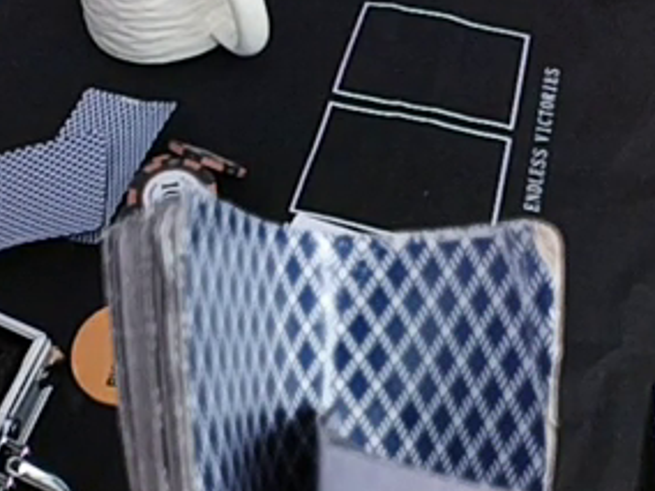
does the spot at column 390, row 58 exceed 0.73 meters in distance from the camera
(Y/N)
N
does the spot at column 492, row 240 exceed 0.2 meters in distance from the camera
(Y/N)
N
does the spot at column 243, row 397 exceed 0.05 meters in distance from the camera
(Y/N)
Y
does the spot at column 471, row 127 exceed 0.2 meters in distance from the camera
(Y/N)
Y
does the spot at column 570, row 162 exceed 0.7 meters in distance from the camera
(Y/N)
N
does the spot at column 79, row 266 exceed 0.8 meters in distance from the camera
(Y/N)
N
